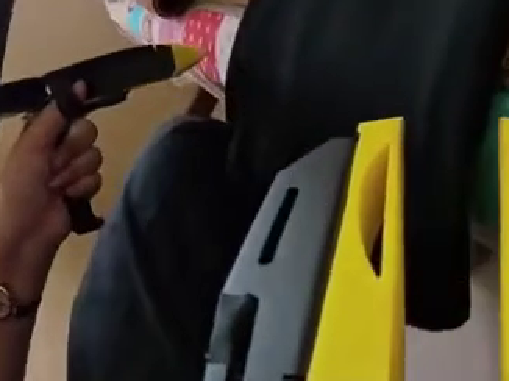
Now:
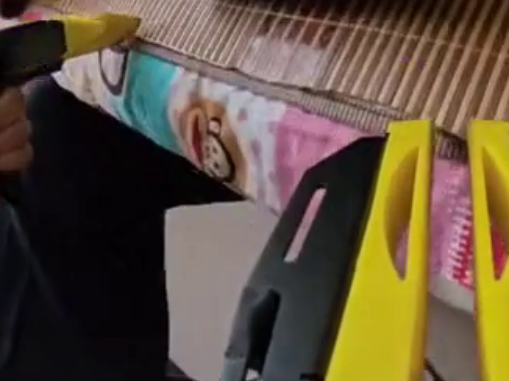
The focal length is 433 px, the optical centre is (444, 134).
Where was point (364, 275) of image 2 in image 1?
moved
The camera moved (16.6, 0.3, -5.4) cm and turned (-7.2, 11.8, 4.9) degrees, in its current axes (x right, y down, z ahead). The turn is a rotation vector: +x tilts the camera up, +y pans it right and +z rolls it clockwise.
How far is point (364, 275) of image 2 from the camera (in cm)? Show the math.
In image 1: it moved, so can't triangulate
Estimated depth: about 7.6 cm
